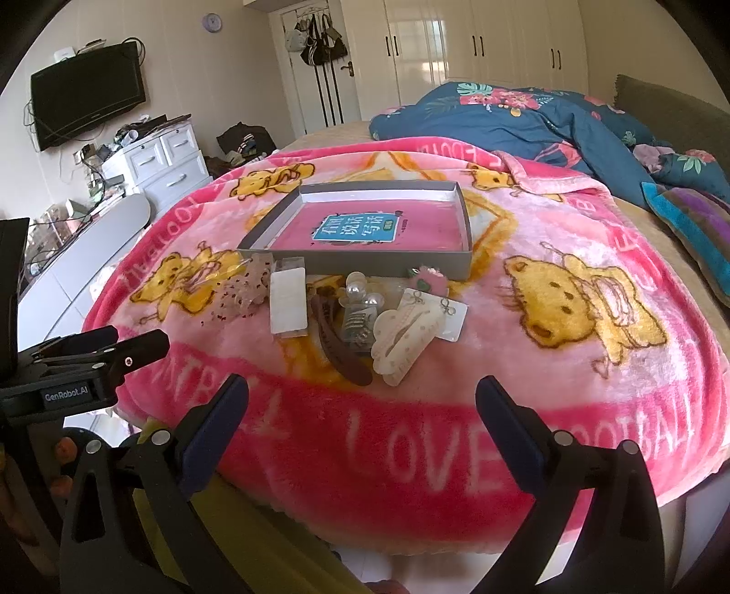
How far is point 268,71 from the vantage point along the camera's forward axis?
221.7 cm

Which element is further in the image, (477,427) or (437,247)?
(437,247)

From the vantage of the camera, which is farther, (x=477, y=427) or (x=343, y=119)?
(x=343, y=119)

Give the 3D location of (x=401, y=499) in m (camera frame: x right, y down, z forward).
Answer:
(0.026, 0.136, 0.155)

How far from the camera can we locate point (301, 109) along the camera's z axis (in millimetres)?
2811

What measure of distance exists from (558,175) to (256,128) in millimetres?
2297

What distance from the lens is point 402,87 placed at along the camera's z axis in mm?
2049

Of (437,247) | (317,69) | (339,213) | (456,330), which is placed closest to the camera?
(456,330)

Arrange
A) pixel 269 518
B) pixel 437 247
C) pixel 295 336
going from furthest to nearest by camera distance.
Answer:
1. pixel 437 247
2. pixel 295 336
3. pixel 269 518

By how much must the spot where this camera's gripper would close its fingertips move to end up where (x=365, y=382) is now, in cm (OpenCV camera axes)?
(0.1, 2.8, 8.7)

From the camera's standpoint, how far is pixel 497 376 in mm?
204

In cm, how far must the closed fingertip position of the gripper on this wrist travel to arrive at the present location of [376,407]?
9.2

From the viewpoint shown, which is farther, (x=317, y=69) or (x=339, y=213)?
(x=317, y=69)

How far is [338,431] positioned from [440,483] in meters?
0.087

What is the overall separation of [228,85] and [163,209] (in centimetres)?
156.6

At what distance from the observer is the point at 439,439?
0.584ft

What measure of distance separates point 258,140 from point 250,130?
0.486ft

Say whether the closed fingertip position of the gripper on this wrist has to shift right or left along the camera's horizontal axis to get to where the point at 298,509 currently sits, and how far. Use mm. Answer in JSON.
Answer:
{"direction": "left", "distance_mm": 48}

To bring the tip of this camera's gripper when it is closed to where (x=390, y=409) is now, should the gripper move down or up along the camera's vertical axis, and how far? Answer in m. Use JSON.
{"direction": "down", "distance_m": 0.047}

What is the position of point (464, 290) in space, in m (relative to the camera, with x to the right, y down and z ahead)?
(0.112, -0.011, 0.294)

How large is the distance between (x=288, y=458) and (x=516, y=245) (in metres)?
0.365

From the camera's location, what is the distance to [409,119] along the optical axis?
0.688 meters

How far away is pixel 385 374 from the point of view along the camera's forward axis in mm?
212

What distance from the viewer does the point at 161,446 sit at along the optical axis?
0.057 meters

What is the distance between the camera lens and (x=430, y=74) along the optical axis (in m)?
1.890

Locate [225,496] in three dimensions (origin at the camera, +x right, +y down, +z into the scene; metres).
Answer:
(-0.109, 0.155, 0.162)

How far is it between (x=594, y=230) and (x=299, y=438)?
19.58 inches
